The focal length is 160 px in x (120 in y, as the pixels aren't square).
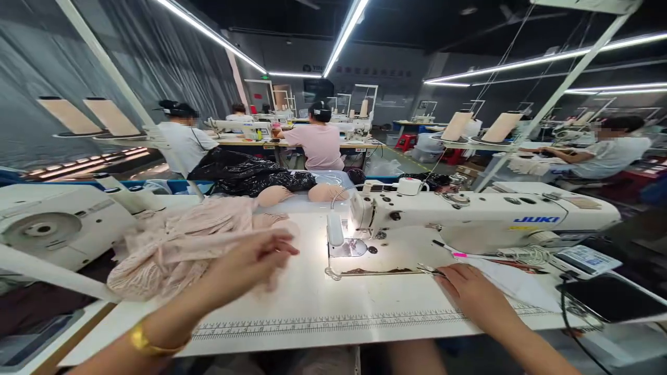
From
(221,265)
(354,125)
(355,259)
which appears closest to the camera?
(221,265)

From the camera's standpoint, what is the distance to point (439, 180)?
1.990 feet

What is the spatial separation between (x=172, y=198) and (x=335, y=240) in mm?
597

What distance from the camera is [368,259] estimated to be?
402 millimetres

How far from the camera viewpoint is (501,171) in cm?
193.8

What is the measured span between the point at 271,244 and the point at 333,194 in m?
0.352

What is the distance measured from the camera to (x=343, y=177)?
781 mm

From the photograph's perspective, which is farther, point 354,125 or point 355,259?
point 354,125

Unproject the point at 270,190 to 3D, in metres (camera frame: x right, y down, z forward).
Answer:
(-0.216, 0.016, 0.559)

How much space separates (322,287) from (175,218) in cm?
45.3

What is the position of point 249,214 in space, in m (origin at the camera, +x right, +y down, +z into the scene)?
(-0.235, 0.100, 0.452)

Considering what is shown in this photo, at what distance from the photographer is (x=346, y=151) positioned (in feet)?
5.586

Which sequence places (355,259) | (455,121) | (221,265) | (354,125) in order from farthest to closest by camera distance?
(354,125) → (455,121) → (355,259) → (221,265)

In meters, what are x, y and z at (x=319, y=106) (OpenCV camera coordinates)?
(-0.097, -0.751, 1.127)

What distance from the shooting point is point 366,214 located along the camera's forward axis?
0.291 m

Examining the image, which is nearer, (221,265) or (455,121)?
(221,265)

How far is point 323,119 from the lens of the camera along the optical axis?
1.173 m

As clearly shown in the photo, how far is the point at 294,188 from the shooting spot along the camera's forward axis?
0.618 meters

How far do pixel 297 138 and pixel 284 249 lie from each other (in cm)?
116.3

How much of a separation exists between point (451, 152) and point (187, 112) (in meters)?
3.711

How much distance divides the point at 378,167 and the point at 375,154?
23.2 cm

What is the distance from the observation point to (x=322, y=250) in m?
0.411
